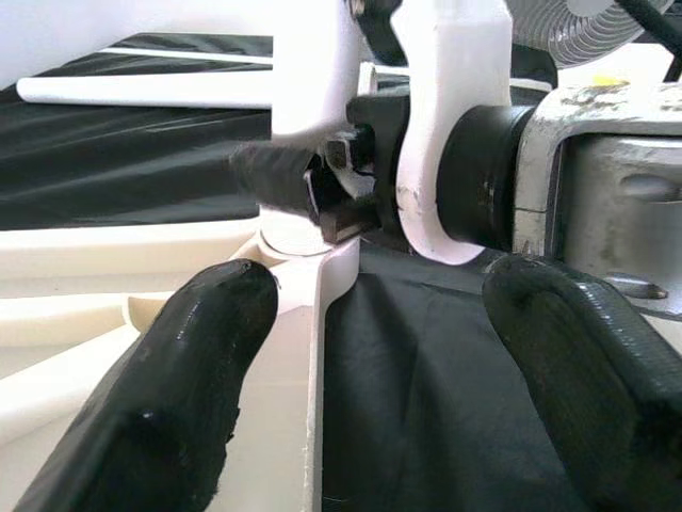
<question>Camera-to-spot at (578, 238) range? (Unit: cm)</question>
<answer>10.4 centimeters.</answer>
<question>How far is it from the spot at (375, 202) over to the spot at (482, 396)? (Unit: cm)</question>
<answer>11.8 centimeters.</answer>
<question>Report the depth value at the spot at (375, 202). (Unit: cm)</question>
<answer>14.3 centimeters.</answer>
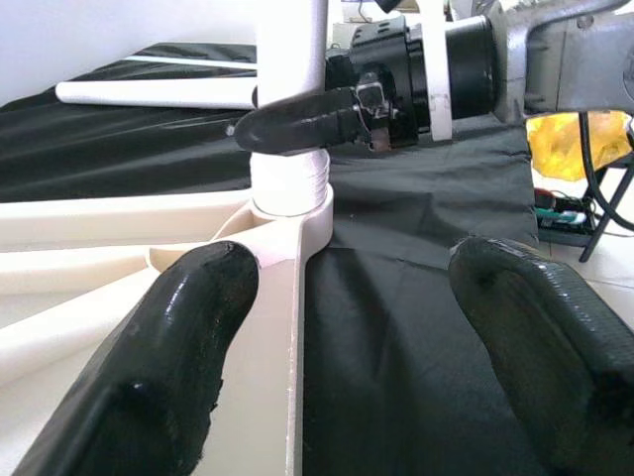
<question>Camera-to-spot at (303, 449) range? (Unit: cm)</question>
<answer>18.4 centimeters.</answer>
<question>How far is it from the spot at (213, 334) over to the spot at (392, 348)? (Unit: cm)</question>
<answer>16.9 centimeters.</answer>
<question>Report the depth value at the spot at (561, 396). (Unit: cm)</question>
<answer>6.3 centimeters.</answer>
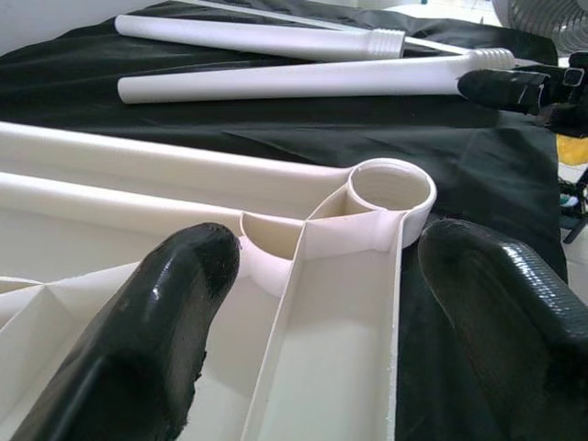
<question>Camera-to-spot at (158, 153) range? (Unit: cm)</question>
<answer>28.1 centimeters.</answer>
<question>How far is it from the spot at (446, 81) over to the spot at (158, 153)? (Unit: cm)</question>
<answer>31.2 centimeters.</answer>
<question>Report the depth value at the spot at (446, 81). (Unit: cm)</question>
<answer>40.8 centimeters.</answer>
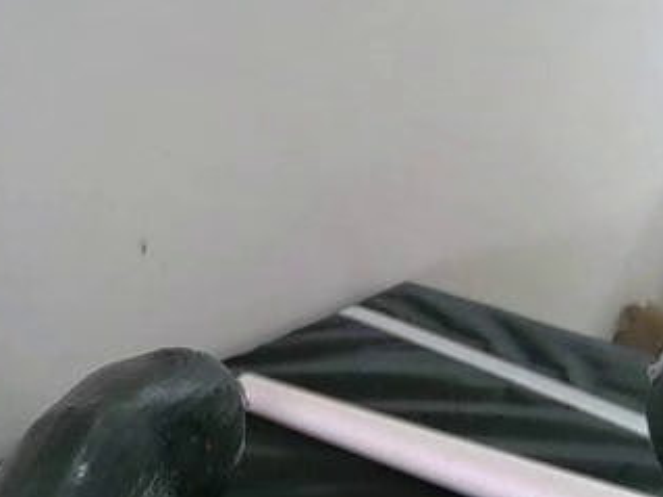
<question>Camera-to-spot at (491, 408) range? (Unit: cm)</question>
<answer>66.2 centimeters.</answer>
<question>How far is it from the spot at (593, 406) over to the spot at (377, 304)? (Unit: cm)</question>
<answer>25.9 centimeters.</answer>
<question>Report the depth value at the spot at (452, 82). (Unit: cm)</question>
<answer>86.7 centimeters.</answer>
